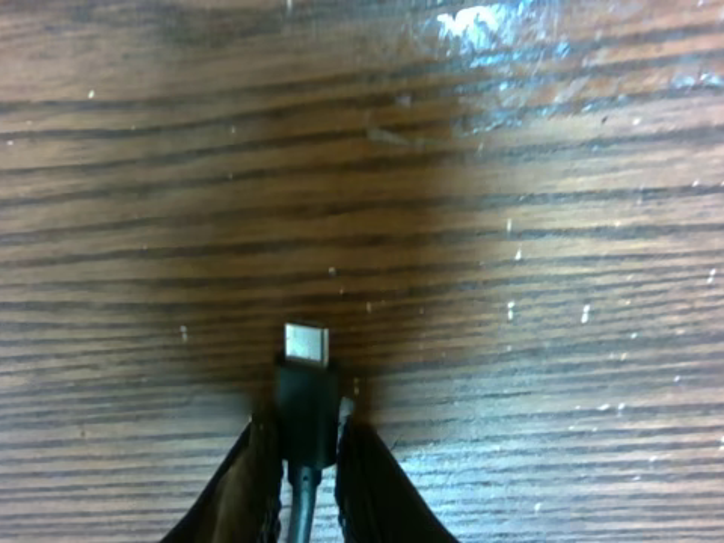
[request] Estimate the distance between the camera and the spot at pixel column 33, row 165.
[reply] 7.9 cm
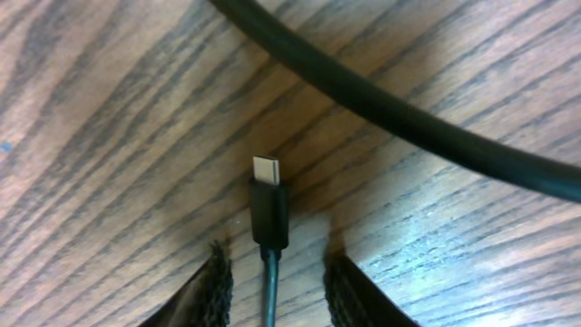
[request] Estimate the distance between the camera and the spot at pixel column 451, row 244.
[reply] 9.0 cm
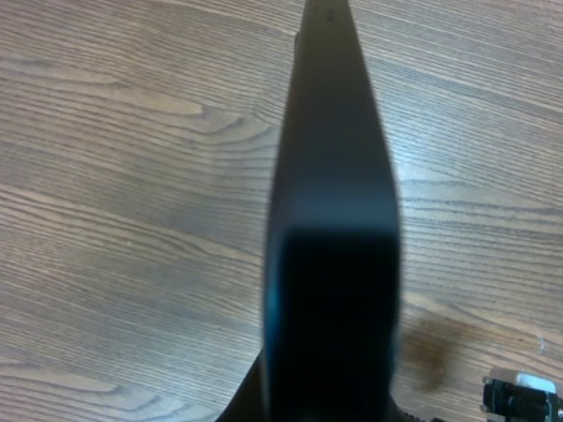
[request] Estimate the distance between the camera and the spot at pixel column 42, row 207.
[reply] 39.0 cm
